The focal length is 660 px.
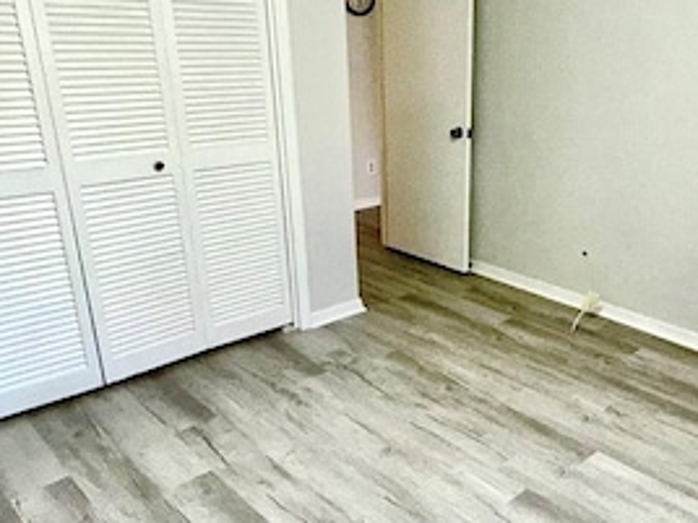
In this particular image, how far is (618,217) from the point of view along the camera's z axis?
3.03 m

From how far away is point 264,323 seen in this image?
3.22 metres

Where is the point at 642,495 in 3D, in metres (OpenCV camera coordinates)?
(0.93, 0.74, 1.93)

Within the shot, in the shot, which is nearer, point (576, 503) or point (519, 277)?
point (576, 503)

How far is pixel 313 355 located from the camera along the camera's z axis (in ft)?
10.0

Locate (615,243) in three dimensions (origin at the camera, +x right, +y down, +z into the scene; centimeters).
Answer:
(134, -9, 307)

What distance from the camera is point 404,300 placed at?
142 inches

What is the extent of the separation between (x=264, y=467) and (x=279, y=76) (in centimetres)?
158

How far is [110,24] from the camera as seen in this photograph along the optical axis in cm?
259

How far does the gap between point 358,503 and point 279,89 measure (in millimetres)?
1729

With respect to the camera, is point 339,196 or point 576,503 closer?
point 576,503

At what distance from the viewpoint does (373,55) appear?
506 centimetres

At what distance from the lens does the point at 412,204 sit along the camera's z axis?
13.7ft

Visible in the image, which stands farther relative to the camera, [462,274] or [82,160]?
[462,274]

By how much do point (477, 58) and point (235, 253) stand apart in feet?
5.56

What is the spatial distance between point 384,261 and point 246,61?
1730mm

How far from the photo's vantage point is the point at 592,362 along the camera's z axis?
9.08 feet

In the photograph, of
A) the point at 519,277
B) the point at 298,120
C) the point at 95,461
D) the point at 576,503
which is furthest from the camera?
the point at 519,277

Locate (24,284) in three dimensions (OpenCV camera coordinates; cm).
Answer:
(-105, 8, 265)

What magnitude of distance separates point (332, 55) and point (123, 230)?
3.68ft

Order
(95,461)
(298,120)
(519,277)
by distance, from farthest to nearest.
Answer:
1. (519,277)
2. (298,120)
3. (95,461)

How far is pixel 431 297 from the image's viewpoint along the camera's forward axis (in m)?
3.62

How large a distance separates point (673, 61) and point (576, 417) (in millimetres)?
1580
